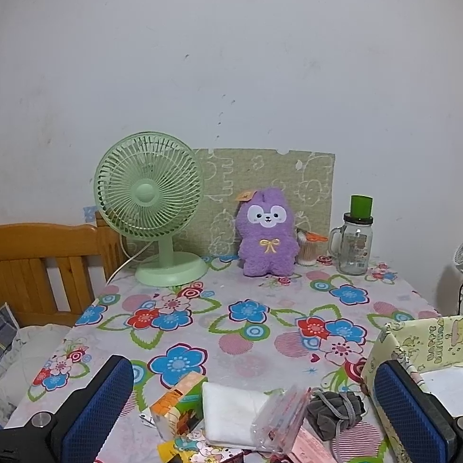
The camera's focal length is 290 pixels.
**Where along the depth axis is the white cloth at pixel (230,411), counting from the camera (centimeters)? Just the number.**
27.0

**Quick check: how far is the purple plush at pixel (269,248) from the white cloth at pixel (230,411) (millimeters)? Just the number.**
430

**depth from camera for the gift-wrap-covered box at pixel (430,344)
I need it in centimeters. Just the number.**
32.0

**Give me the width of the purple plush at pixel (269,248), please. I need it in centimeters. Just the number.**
12.7

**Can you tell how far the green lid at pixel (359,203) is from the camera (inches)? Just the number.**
24.5

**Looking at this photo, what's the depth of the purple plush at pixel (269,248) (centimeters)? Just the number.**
64.9

